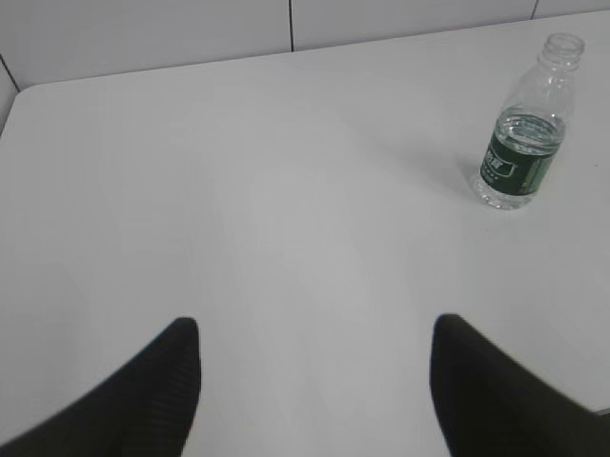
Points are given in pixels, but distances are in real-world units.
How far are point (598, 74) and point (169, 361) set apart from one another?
0.731 metres

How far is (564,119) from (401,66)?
0.299 meters

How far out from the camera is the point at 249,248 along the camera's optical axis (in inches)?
18.10

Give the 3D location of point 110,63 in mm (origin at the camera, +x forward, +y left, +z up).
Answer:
(669, 276, 212)

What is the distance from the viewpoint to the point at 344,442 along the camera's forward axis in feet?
1.105

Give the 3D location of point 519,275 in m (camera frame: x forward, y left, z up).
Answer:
(0.427, -0.194, -0.057)

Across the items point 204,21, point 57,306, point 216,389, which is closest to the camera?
point 216,389

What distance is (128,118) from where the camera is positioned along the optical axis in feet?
2.005

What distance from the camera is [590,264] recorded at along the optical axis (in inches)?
17.03

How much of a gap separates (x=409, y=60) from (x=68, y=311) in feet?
1.778

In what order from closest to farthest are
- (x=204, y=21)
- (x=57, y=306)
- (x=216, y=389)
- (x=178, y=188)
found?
(x=216, y=389) → (x=57, y=306) → (x=178, y=188) → (x=204, y=21)

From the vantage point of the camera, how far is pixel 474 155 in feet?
1.769

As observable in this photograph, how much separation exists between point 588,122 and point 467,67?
0.575 ft

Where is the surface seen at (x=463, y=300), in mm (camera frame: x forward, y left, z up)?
(411, -138, -76)

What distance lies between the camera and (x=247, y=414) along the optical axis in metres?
0.353

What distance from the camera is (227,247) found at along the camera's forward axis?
1.515ft

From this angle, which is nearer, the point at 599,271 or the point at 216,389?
the point at 216,389

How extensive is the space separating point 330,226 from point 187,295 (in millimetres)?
154

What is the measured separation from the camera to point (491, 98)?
0.614m

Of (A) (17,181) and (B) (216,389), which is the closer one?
(B) (216,389)

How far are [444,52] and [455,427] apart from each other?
2.222 feet

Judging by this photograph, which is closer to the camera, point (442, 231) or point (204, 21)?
point (442, 231)

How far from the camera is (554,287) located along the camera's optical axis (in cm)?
41.7
